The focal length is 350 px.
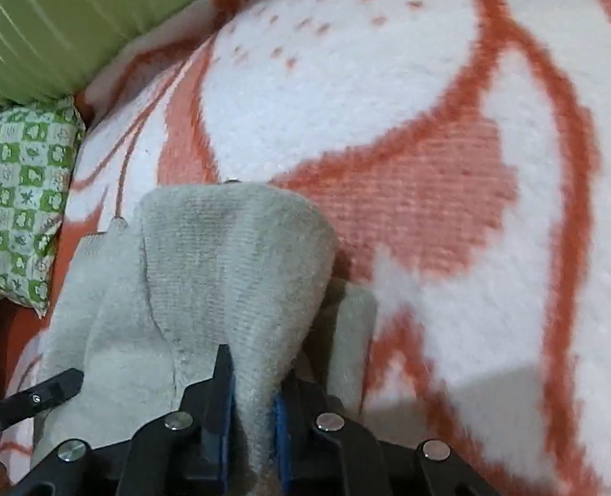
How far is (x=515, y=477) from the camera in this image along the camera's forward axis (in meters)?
0.076

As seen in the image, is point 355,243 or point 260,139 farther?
point 260,139

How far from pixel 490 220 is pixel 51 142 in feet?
1.793

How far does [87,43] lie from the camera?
27.3 centimetres

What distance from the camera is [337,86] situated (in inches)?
5.44

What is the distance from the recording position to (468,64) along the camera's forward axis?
105mm

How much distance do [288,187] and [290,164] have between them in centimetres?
1.0

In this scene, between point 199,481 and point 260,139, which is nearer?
point 199,481

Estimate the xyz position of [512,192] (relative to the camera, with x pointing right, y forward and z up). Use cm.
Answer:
(6.6, 9.5, 1.8)

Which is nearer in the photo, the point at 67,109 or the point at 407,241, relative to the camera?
the point at 407,241

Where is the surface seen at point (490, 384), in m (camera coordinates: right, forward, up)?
(0.058, 0.090, -0.040)

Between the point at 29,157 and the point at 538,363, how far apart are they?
595 mm

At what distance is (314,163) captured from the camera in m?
0.141

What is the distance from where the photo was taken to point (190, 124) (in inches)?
8.19

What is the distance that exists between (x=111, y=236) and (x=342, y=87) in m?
0.187

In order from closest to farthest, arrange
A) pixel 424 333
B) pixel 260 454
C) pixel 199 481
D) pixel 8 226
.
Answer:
pixel 199 481 → pixel 260 454 → pixel 424 333 → pixel 8 226

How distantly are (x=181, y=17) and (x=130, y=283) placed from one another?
25.1cm

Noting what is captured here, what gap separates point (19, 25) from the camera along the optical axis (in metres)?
0.221

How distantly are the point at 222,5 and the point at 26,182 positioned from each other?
409 mm

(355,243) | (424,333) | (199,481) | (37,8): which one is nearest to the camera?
(199,481)

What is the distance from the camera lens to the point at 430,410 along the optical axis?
100 mm

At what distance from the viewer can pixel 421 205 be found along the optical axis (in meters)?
0.114

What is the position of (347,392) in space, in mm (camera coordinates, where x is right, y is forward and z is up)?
(16, 111, -49)
